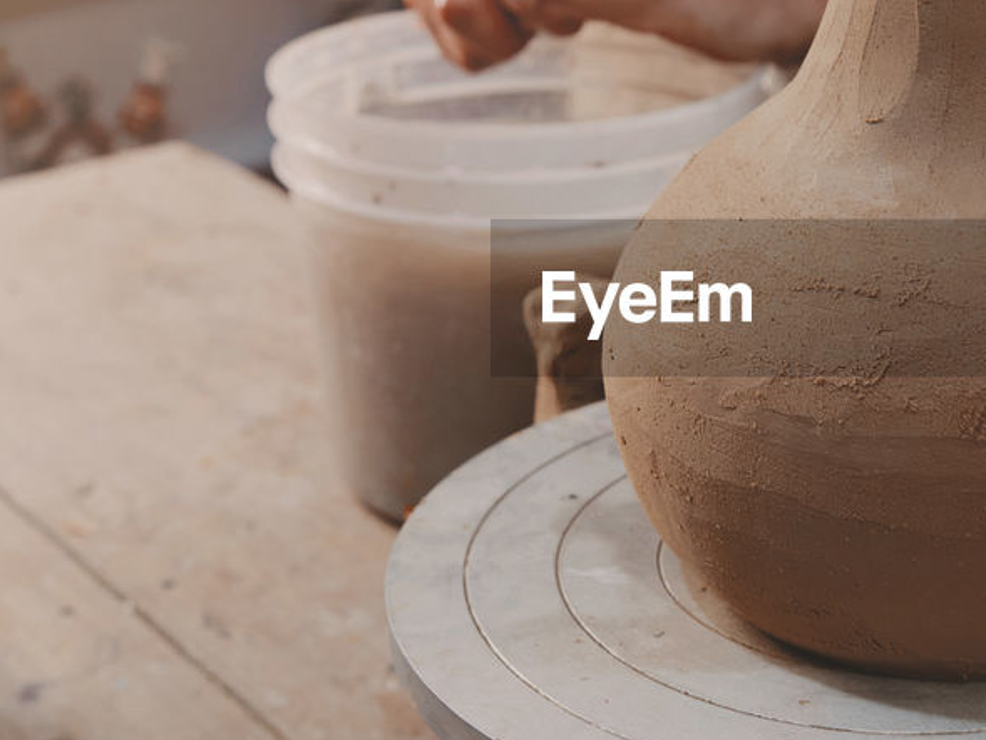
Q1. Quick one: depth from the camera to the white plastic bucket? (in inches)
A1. Approximately 41.8 inches.

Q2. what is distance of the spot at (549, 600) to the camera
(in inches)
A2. Approximately 34.9 inches.

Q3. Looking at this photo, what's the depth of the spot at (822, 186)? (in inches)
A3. Approximately 33.4 inches.

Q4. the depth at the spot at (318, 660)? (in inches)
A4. Approximately 41.7 inches.

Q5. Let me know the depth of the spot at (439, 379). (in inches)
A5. Approximately 43.2 inches.

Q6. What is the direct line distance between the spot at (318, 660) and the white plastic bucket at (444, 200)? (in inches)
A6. Approximately 8.1 inches.

